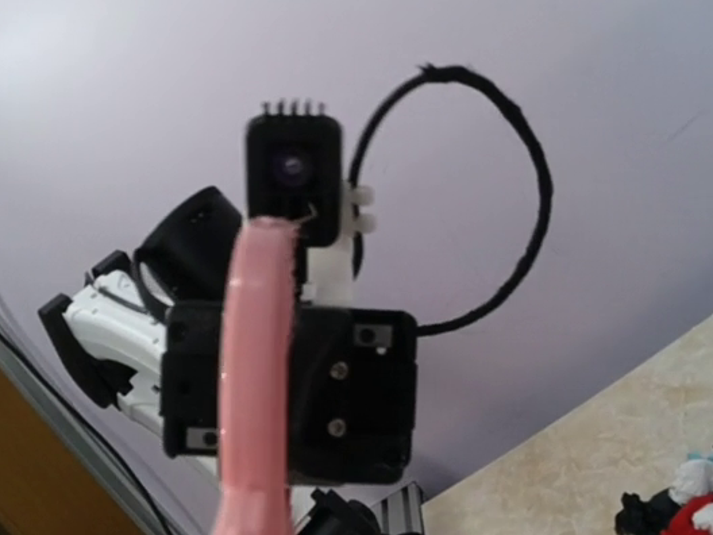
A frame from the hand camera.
Q: Verify: pixel (x=49, y=477) has smaller depth from the camera than pixel (x=596, y=331). (Y/N)
A: N.
Q: Pixel (x=201, y=69) is how far from the camera (centimetres)? Reply in plain English.
A: 69.1 centimetres from the camera.
Q: is pixel (x=19, y=141) closer than 100 centimetres to the camera
(Y/N)
A: Y.
Q: Depth estimate for pixel (x=258, y=84), please. Answer in centimetres. Reply in plain English.
A: Looks like 69.7 centimetres.
Q: Find the depth of pixel (x=531, y=418). Answer in centimetres. Reply in plain English.
A: Approximately 80.9 centimetres.
Q: Is pixel (x=201, y=488) more than 200 centimetres from where the picture was taken? (Y/N)
A: N.
